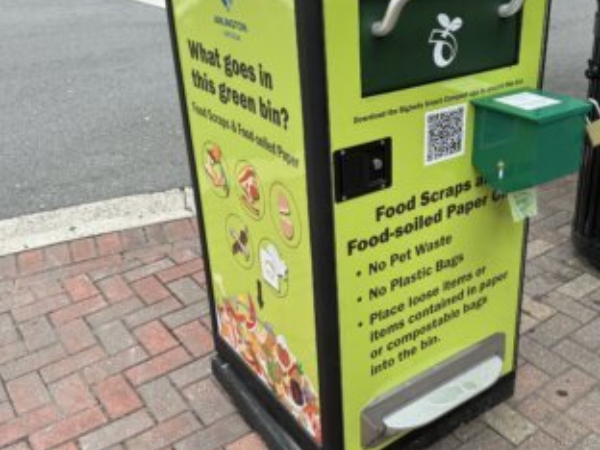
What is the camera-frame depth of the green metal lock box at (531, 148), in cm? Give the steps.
Edges: (472, 141), (584, 141)
Actual span across the line of sight: about 30.0 cm
Span in the image = 584 - 472 = 112 px
Focal length: about 710 px
Distance = focal length * actual span / span in the image = 710 * 30.0 / 112 = 190.2 cm
